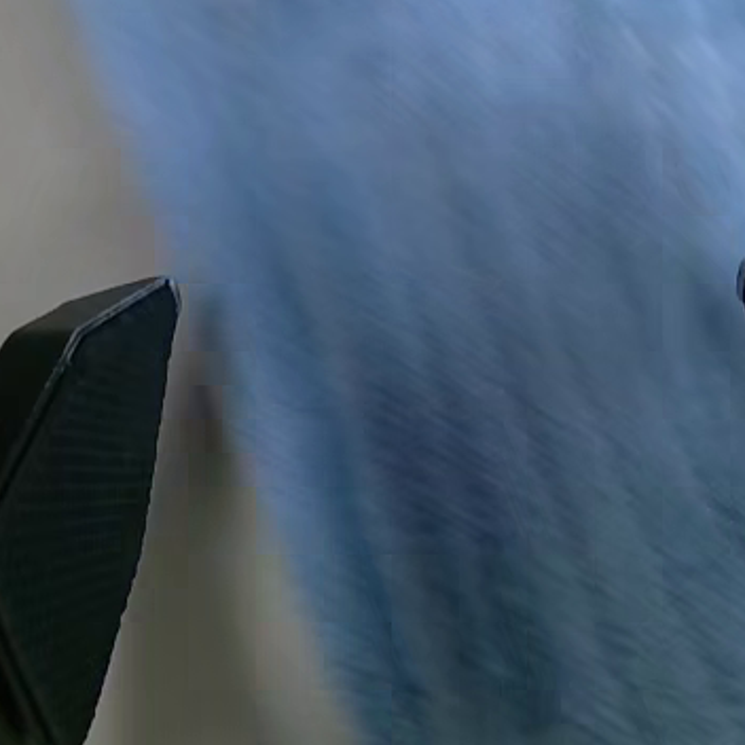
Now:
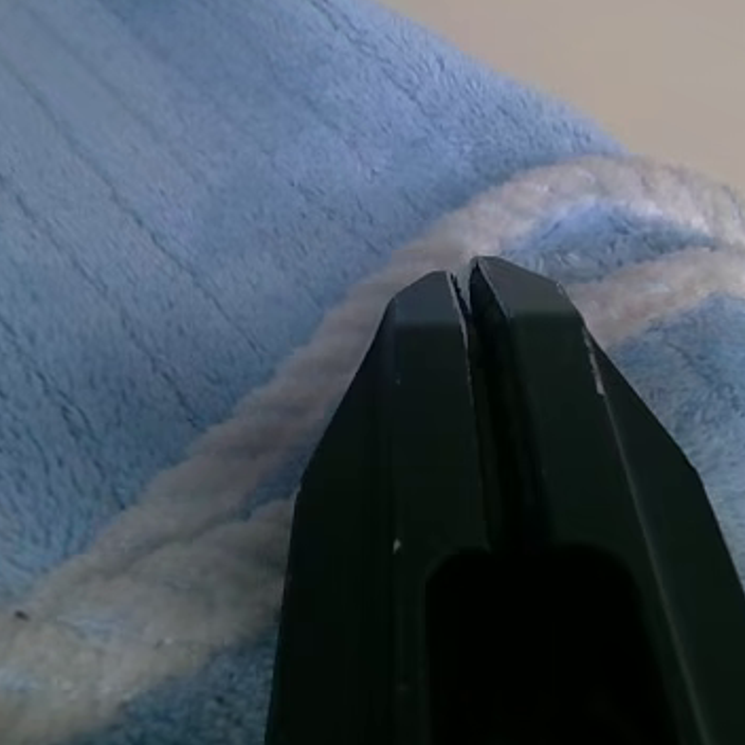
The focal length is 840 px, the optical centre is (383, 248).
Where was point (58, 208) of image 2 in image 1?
out of view
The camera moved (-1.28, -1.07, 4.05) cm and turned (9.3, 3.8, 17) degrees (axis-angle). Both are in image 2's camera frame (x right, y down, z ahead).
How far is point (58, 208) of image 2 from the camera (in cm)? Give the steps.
In image 1: out of view, so can't triangulate
Estimated depth ≈ 11.4 cm
